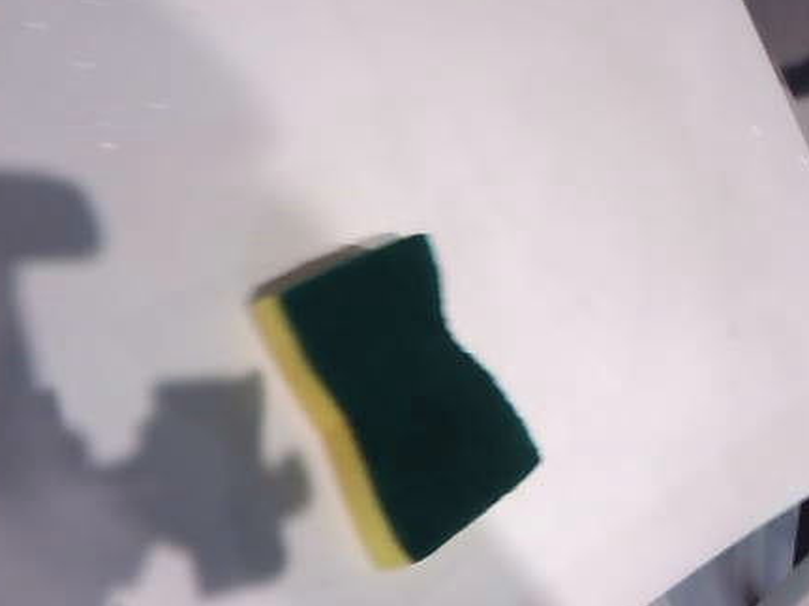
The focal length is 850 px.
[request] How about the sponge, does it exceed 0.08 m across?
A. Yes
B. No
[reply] B
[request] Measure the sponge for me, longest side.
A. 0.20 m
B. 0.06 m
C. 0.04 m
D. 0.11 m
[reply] D
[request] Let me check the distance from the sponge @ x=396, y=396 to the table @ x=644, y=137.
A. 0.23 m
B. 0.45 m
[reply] A
